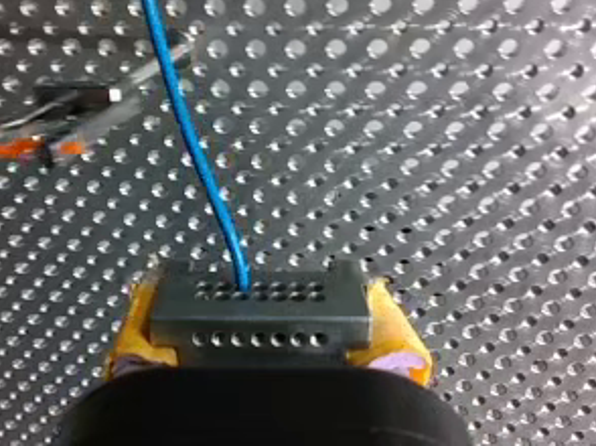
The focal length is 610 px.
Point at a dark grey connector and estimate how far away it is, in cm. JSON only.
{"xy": [260, 305], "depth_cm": 11.5}
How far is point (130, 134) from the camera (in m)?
0.343
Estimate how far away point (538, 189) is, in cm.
31.3
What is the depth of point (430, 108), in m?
0.305
